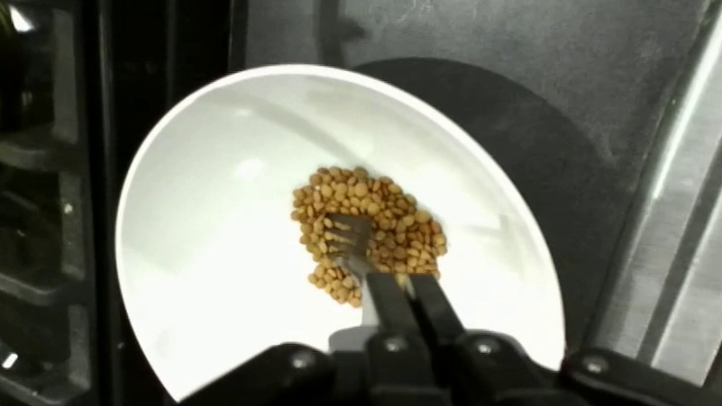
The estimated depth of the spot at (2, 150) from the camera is 9 inches.
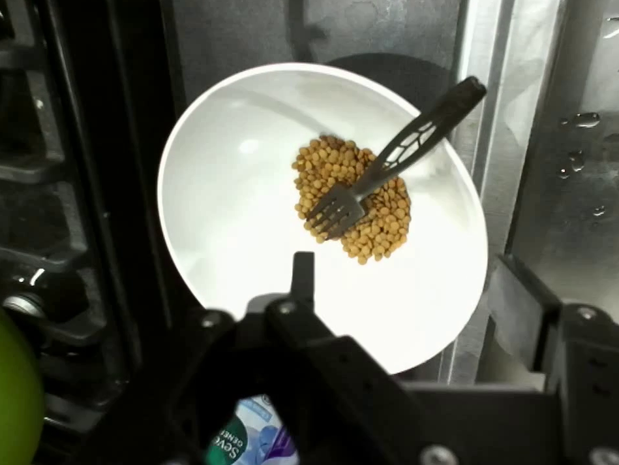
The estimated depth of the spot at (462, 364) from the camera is 13 inches.
